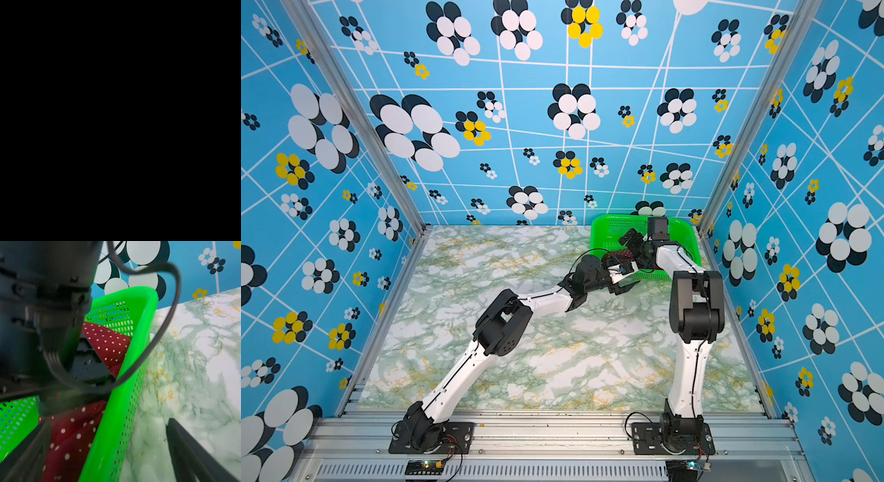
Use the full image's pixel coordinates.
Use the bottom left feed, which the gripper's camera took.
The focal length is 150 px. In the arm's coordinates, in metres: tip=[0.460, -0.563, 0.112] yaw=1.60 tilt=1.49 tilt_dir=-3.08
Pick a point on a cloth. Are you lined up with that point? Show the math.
Cloth: at (75, 437)
Spot straight below the gripper: (114, 438)
Gap right in the picture ~ -0.045 m
Gap up in the picture ~ 0.018 m
Picture right, in the arm's axes = (cos(yaw), sin(yaw)) = (cos(1.60), sin(1.60)) = (-0.029, 1.000)
Picture up, in the arm's axes = (-sin(yaw), cos(yaw)) = (-1.000, -0.029)
Move = gap right * picture right + gap up * picture up = -0.045 * (-0.029, 1.000) + 0.018 * (-1.000, -0.029) = (-0.017, -0.046) m
Goal = tip + move = (0.460, -0.563) + (-0.017, -0.046) = (0.443, -0.609) m
Length of the move = sqrt((-0.017)**2 + (-0.046)**2) = 0.049 m
Lined up (within 0.02 m)? 0.049 >= 0.02, so no
